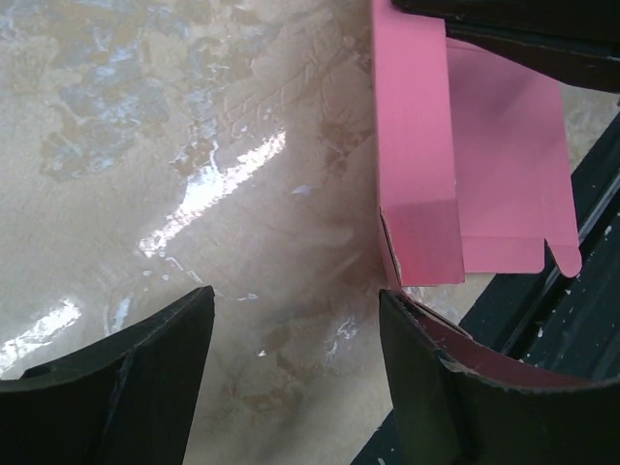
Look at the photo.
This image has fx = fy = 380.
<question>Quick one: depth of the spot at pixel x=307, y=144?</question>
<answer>approximately 192 mm</answer>
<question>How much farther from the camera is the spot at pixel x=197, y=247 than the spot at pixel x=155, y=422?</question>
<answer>approximately 75 mm</answer>
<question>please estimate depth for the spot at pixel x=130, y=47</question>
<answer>approximately 173 mm</answer>
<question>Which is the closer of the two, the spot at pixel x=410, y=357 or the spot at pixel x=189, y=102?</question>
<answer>the spot at pixel x=410, y=357</answer>
